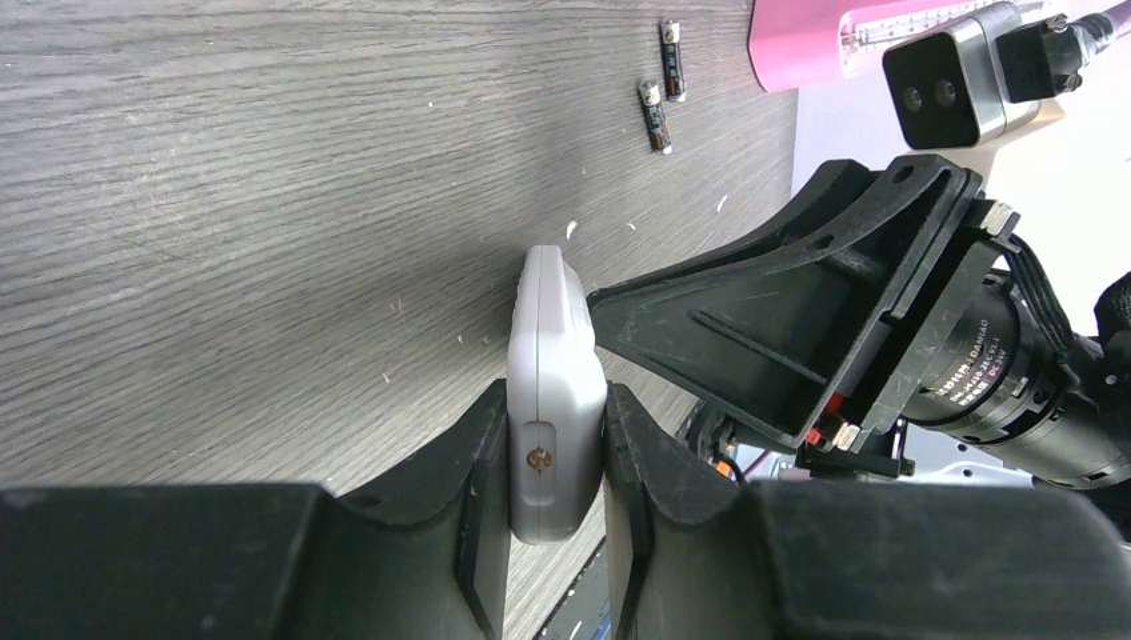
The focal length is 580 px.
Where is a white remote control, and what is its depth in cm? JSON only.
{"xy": [555, 376], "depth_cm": 11.1}
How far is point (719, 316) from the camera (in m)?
0.193
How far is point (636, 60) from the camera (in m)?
0.293
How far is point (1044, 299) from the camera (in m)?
0.197
